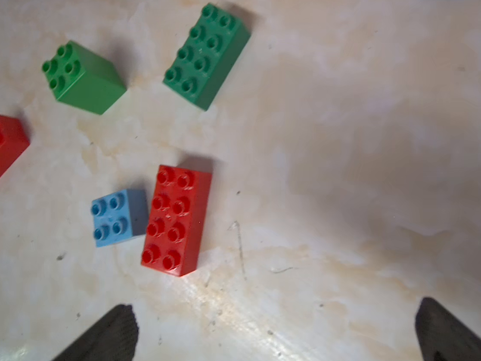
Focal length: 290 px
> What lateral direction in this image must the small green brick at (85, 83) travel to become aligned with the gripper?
right
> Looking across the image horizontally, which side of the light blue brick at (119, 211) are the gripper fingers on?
right
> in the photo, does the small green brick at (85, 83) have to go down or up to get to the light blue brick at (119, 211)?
down
